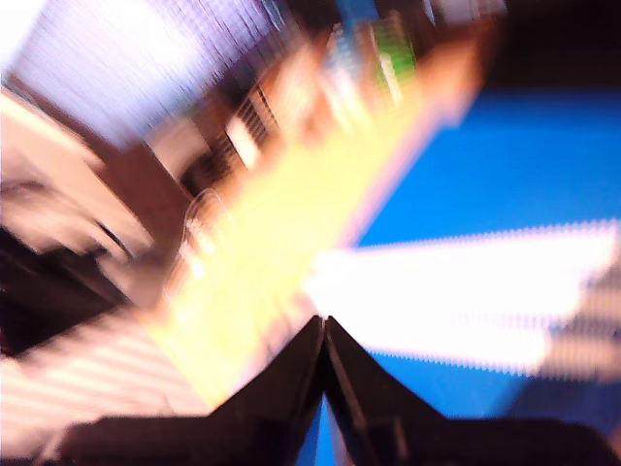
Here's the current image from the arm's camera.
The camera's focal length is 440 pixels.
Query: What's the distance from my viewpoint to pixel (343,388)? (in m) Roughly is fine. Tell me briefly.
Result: Roughly 0.09 m from the viewpoint.
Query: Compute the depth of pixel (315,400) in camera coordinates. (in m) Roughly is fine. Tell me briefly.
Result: 0.11 m or so.
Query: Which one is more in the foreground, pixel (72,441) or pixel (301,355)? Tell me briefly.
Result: Looks like pixel (72,441).
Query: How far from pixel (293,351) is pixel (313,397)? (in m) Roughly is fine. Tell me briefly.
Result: About 0.01 m, straight-line.
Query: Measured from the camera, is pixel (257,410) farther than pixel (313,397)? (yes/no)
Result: no
